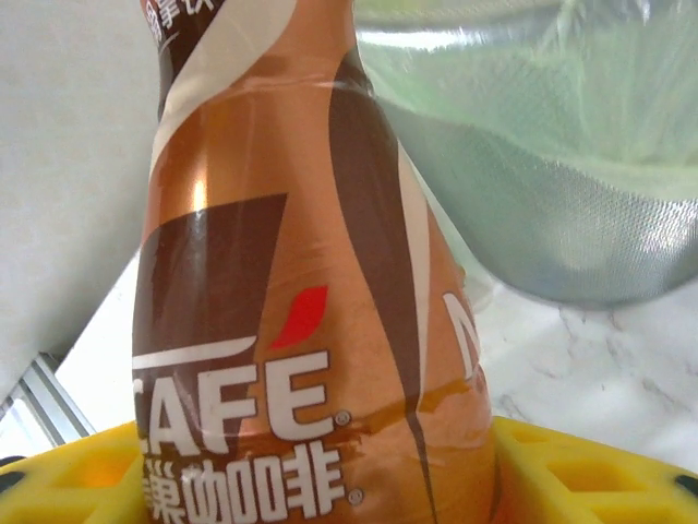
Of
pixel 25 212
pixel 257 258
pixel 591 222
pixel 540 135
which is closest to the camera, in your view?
pixel 257 258

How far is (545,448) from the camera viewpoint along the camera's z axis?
7.2 cm

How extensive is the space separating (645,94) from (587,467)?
0.10m

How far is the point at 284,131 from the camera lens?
61 millimetres

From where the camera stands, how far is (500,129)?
149 millimetres

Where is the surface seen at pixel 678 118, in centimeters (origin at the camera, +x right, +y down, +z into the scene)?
(9.8, -4.4, 12.7)

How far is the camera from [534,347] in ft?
1.11

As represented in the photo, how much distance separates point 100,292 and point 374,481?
74.0 centimetres

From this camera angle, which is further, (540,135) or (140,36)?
(140,36)

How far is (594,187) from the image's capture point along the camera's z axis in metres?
0.17

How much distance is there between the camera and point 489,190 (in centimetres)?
21.2

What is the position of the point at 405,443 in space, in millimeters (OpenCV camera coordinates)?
(8, 25, 60)

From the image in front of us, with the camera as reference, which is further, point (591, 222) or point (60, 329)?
point (60, 329)

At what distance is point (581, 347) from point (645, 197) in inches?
7.54

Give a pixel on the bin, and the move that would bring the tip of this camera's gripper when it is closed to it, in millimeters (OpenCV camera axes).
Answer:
(568,185), offset (91, -69, 84)

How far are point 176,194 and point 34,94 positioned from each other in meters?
0.64

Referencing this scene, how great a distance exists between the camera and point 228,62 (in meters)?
0.06

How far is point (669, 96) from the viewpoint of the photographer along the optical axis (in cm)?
11.8
